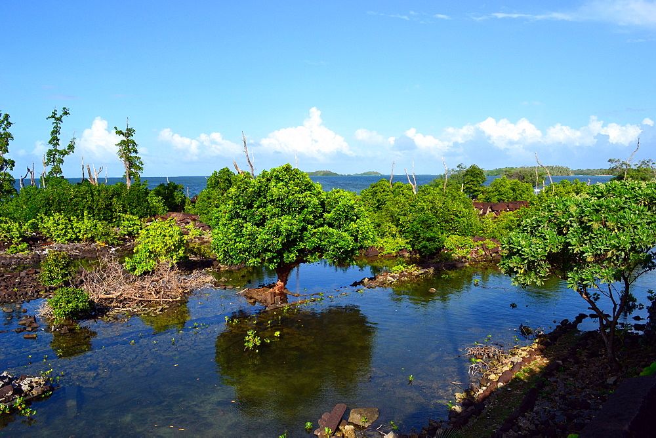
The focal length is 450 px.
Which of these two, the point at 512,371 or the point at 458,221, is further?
the point at 458,221

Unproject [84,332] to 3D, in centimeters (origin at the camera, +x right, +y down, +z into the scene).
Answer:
(-1102, 515, 2039)

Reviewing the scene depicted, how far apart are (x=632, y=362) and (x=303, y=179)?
54.0 feet

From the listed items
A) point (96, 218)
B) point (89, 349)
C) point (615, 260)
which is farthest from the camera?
point (96, 218)

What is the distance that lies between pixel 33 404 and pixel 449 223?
28.6m

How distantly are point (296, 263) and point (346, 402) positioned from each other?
1153 cm

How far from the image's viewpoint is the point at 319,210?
23953 millimetres

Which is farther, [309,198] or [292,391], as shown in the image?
[309,198]

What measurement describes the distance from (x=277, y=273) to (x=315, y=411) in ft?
41.9

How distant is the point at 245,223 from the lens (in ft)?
76.3

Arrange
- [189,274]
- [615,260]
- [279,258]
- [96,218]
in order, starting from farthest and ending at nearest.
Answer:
[96,218] > [189,274] > [279,258] > [615,260]

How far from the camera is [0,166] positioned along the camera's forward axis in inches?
2174

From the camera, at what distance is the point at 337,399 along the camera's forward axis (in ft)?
46.9

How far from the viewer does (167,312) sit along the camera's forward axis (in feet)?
78.0

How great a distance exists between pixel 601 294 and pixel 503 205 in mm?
40884

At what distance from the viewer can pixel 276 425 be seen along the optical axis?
12.8m

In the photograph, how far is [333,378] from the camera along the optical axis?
52.2ft

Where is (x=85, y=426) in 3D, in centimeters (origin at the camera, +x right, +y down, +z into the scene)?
(-689, 590, 1282)

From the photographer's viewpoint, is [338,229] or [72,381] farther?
[338,229]

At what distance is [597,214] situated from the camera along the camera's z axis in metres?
13.9

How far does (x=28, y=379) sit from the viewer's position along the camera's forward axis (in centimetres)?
1482

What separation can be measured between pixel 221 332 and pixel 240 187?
760 centimetres

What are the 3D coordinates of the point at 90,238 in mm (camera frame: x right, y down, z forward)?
(-23395, 1968, 44375)
